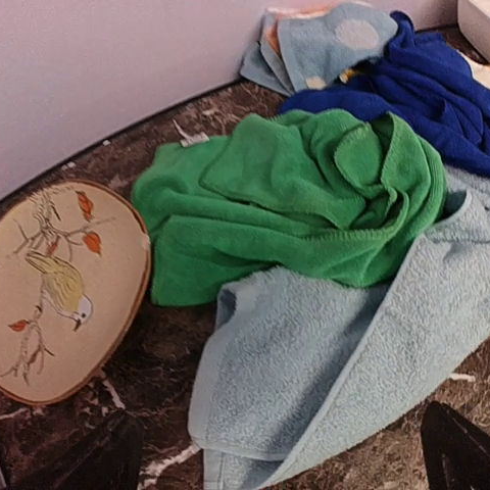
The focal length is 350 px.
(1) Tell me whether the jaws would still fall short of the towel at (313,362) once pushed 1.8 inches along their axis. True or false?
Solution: True.
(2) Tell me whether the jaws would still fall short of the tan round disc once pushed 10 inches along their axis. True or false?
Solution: False.
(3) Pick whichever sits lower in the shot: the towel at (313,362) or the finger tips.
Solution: The finger tips are lower in the shot.
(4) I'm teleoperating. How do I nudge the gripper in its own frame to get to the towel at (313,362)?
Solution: It's 0.9 inches to the right, 3.0 inches down and 4.4 inches forward.
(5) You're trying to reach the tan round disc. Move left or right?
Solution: Left.
